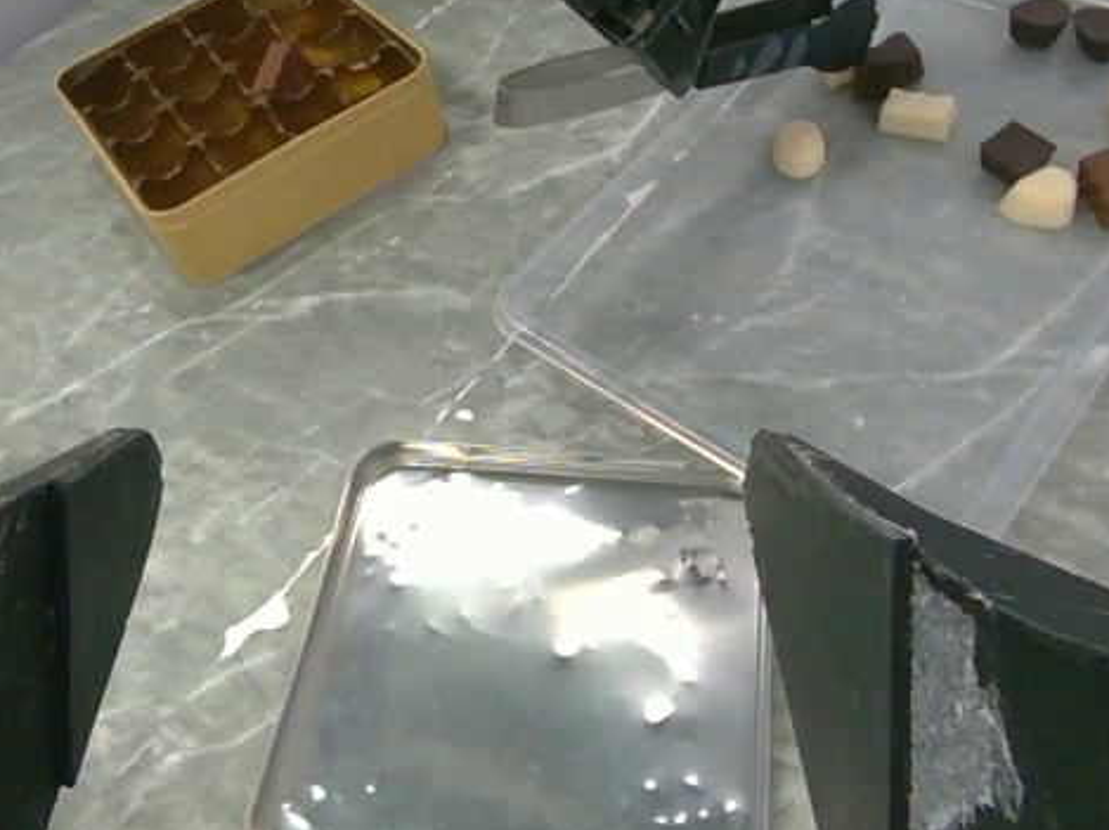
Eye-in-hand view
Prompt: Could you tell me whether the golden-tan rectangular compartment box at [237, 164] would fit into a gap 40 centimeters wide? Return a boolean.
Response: true

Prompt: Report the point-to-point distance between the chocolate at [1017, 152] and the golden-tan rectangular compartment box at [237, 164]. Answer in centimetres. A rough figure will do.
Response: It's about 41 centimeters.

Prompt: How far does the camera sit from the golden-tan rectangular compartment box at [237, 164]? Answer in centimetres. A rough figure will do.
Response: Its depth is about 58 centimeters.

